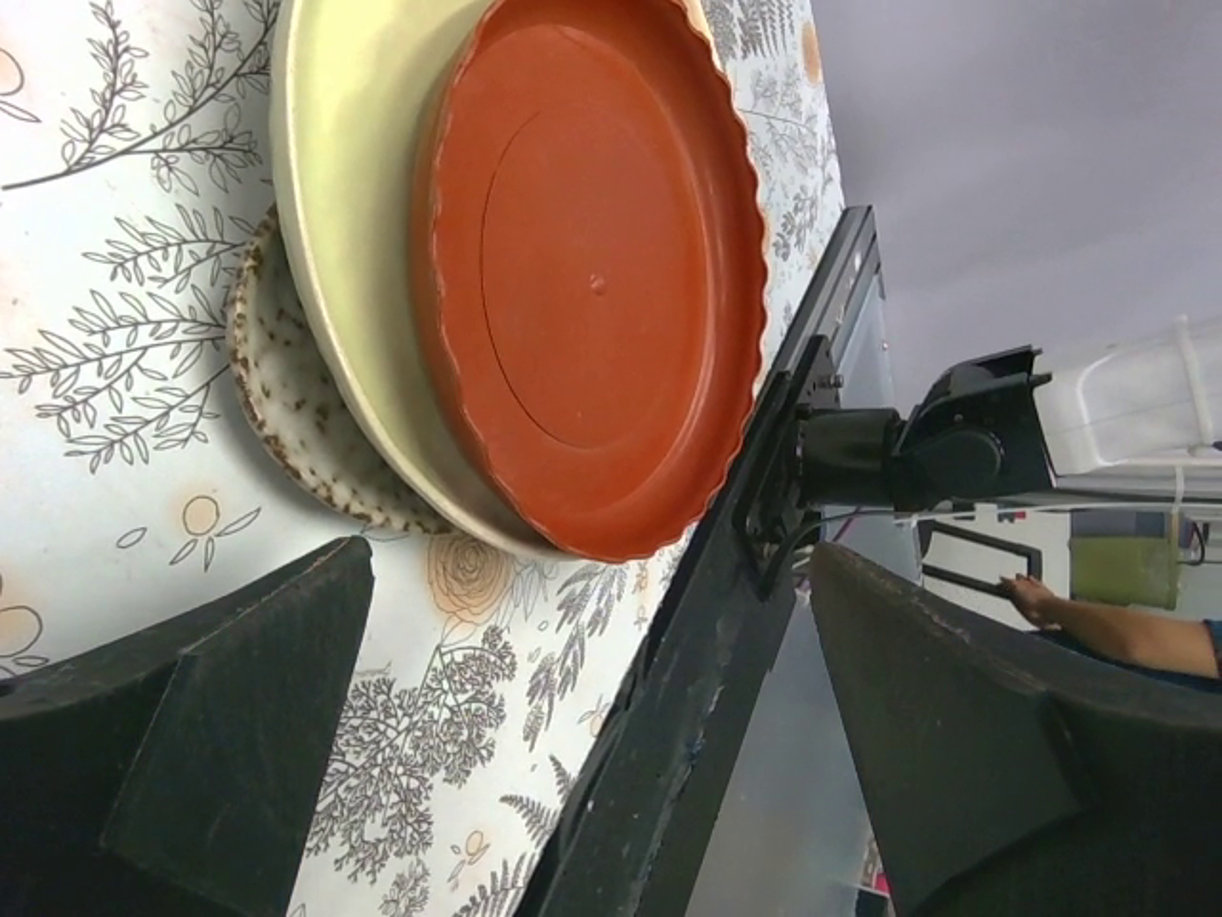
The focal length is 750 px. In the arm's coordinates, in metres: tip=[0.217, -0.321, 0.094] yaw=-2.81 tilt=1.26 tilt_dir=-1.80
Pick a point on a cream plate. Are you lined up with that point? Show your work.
Cream plate: at (358, 67)
Where the gripper would land if lowered vertically: (332, 545)
Gap right in the picture: about -0.021 m, after correcting for the viewing angle (in raw pixels, the point is right of the landing spot)
Gap up in the picture: about 0.106 m
Picture right, in the arm's axes = (cos(yaw), sin(yaw)) = (cos(-2.81), sin(-2.81)) = (-0.946, -0.326)
Picture up, in the arm's axes = (-sin(yaw), cos(yaw)) = (0.326, -0.946)
Move = gap right * picture right + gap up * picture up = -0.021 * (-0.946, -0.326) + 0.106 * (0.326, -0.946) = (0.054, -0.093) m
Goal = tip + move = (0.217, -0.321) + (0.054, -0.093) = (0.271, -0.414) m
Distance to move = sqrt(0.054^2 + (-0.093)^2) = 0.108 m
Lined up (within 0.02 m)? 0.108 >= 0.02, so no
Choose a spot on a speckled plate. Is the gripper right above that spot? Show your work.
Speckled plate: at (291, 400)
Where the gripper would land if lowered vertically: (332, 545)
Gap right in the picture: about -0.020 m
Gap up in the picture: about 0.033 m
Picture right, in the arm's axes = (cos(yaw), sin(yaw)) = (cos(-2.81), sin(-2.81)) = (-0.946, -0.326)
Picture up, in the arm's axes = (-sin(yaw), cos(yaw)) = (0.326, -0.946)
Move = gap right * picture right + gap up * picture up = -0.020 * (-0.946, -0.326) + 0.033 * (0.326, -0.946) = (0.030, -0.025) m
Goal = tip + move = (0.217, -0.321) + (0.030, -0.025) = (0.247, -0.346) m
Distance to move = sqrt(0.030^2 + (-0.025)^2) = 0.039 m
Lined up (within 0.02 m)? 0.039 >= 0.02, so no
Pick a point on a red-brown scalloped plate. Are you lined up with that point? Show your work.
Red-brown scalloped plate: at (592, 272)
Where the gripper would land if lowered vertically: (332, 545)
Gap right in the picture: about 0.069 m
Gap up in the picture: about 0.083 m
Picture right, in the arm's axes = (cos(yaw), sin(yaw)) = (cos(-2.81), sin(-2.81)) = (-0.946, -0.326)
Picture up, in the arm's axes = (-sin(yaw), cos(yaw)) = (0.326, -0.946)
Move = gap right * picture right + gap up * picture up = 0.069 * (-0.946, -0.326) + 0.083 * (0.326, -0.946) = (-0.038, -0.101) m
Goal = tip + move = (0.217, -0.321) + (-0.038, -0.101) = (0.179, -0.422) m
Distance to move = sqrt((-0.038)^2 + (-0.101)^2) = 0.108 m
Lined up (within 0.02 m)? 0.108 >= 0.02, so no
